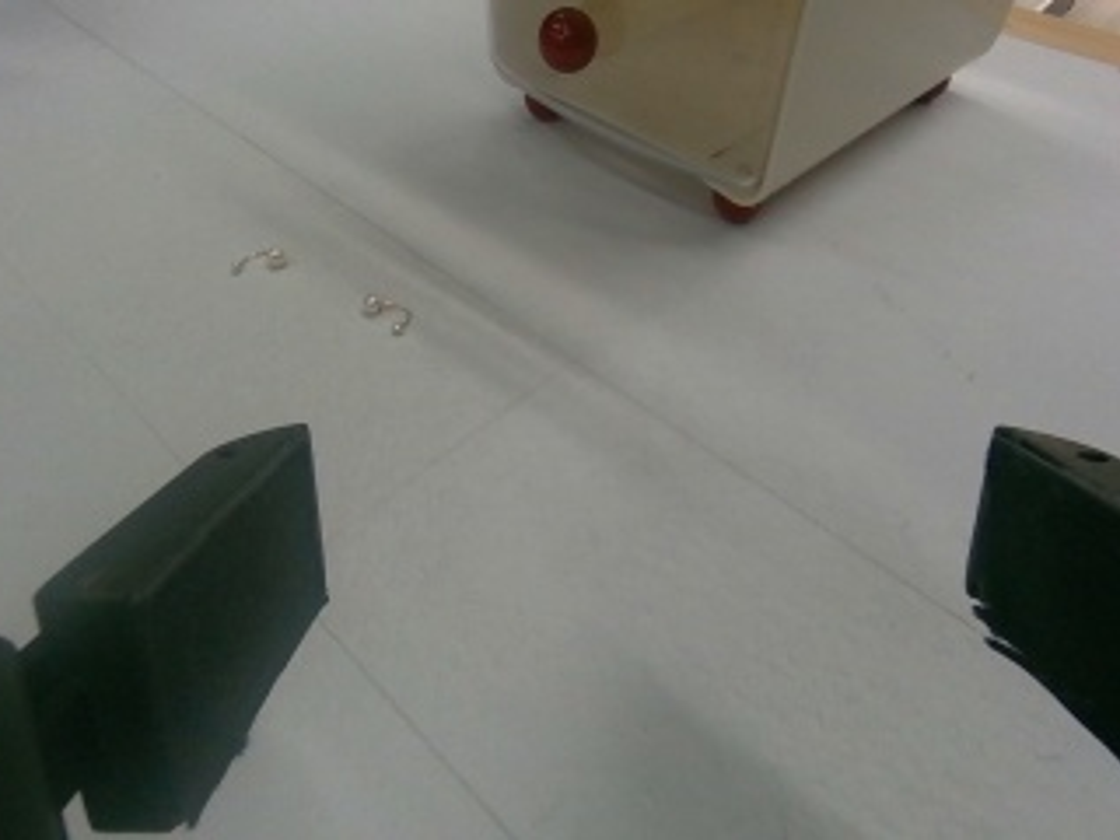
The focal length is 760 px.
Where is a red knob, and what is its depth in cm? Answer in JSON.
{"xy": [558, 54], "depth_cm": 21.8}
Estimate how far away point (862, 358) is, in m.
0.213
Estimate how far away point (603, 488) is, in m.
0.182
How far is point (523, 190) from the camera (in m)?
0.265
